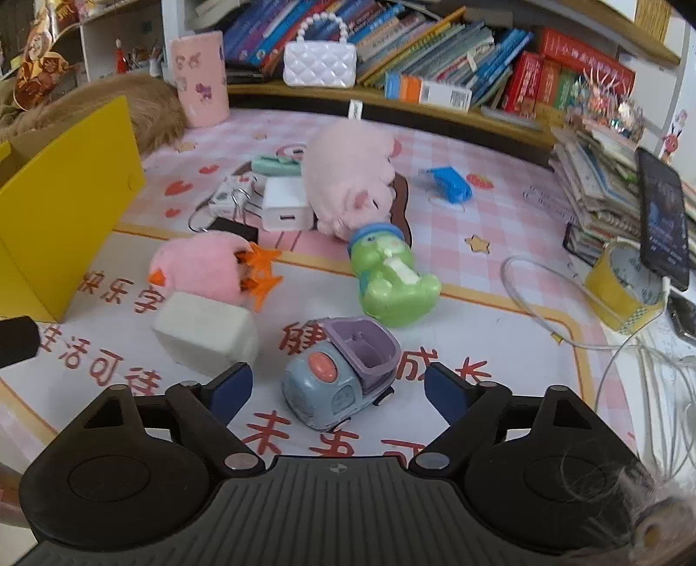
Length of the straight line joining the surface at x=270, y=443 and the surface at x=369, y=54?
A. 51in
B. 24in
B
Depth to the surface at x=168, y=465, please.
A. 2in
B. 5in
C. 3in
A
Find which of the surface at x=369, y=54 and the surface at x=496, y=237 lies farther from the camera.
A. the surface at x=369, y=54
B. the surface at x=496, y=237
A
